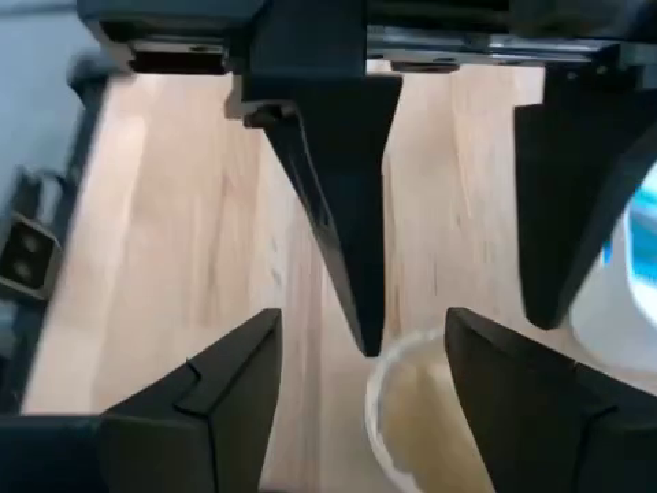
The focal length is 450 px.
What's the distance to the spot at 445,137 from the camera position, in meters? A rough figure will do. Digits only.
0.31
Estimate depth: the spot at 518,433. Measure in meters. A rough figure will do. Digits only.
0.07
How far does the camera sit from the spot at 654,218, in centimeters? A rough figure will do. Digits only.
25
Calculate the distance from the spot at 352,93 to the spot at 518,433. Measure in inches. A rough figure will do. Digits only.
3
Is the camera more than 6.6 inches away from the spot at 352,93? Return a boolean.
false
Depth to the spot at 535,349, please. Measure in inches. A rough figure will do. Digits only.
3
